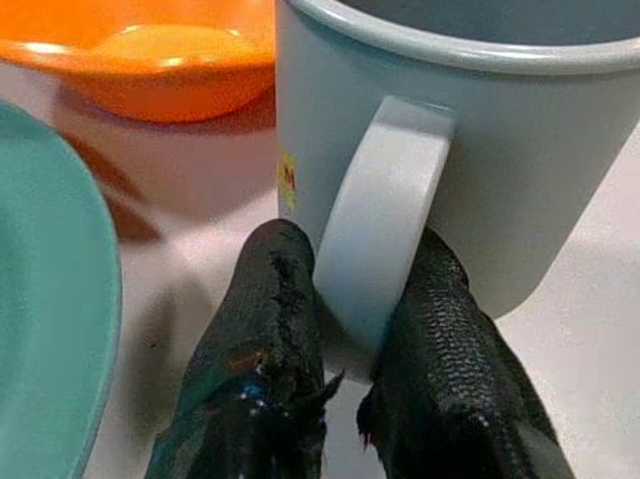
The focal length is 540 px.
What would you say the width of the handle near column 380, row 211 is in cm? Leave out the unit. 1.2
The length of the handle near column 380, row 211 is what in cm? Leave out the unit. 3.4
